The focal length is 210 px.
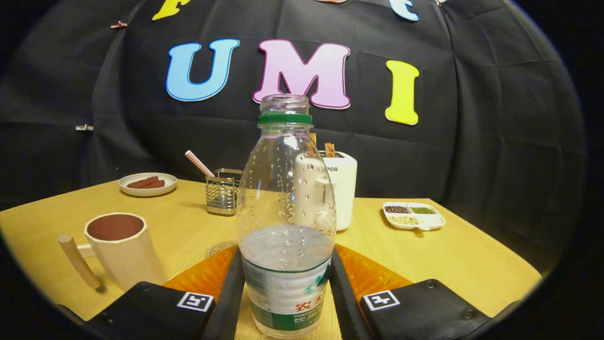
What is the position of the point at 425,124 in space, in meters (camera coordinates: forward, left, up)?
(0.699, -0.492, 0.199)

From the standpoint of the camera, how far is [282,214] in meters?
0.100

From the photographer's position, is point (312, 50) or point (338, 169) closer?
point (338, 169)

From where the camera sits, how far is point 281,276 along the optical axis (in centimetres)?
9.7

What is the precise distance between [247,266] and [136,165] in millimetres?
968

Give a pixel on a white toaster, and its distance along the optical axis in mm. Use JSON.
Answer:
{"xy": [342, 187], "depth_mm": 361}

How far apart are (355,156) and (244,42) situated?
65.0 cm

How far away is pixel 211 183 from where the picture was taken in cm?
42.8

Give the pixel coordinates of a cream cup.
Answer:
(121,248)

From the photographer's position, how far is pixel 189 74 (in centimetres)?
64.5

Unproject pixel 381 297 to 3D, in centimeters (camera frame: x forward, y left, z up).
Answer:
(6.9, -3.5, -6.3)

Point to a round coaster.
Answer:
[219, 248]

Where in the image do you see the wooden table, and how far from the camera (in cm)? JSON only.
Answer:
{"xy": [448, 255], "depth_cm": 28.1}

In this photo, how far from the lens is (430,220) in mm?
415

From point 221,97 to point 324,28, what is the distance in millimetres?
514

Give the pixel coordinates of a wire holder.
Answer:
(222,191)

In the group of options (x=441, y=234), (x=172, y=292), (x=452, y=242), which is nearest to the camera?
(x=172, y=292)

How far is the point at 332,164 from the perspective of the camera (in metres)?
0.356

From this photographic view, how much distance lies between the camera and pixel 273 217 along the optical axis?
0.100 m

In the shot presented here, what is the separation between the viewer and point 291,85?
25.99 inches

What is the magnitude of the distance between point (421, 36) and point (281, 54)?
26.37 inches

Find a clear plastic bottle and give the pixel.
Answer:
(286, 222)

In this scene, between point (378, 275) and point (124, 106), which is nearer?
point (378, 275)
